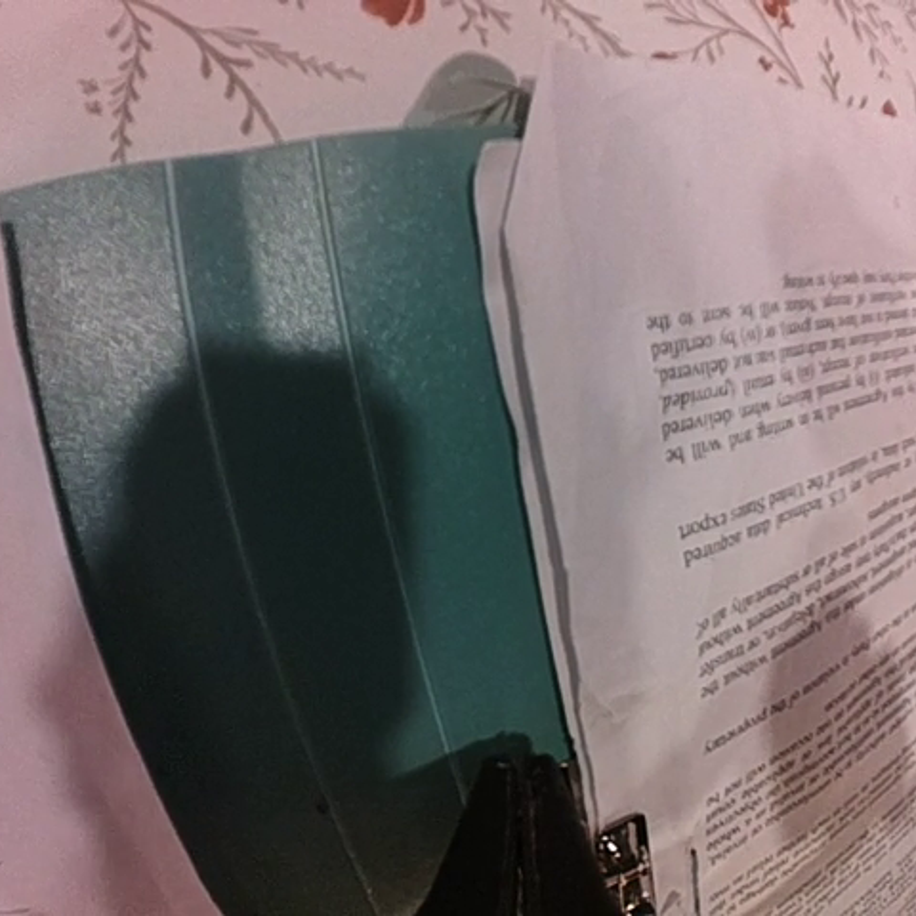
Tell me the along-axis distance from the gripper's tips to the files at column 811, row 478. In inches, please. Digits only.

1.7

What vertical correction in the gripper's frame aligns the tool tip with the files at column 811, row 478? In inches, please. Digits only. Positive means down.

-1.2

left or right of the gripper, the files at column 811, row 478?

right

